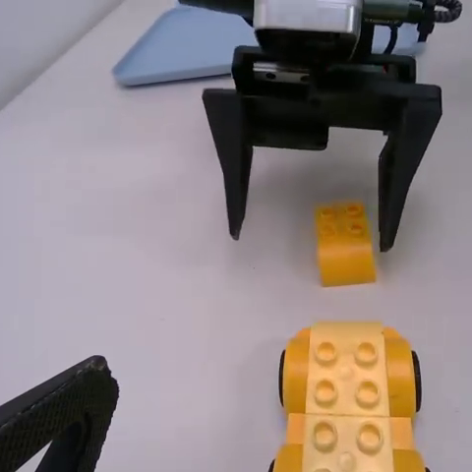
**The small yellow block is on the left or the right of the end effector?**
Right

